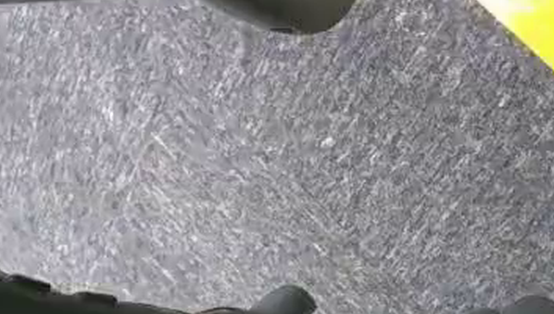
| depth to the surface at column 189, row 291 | 105 cm |
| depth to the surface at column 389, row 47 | 73 cm |
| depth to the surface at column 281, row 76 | 83 cm |
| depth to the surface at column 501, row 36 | 64 cm |
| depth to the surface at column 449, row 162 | 71 cm |
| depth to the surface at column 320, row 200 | 83 cm |
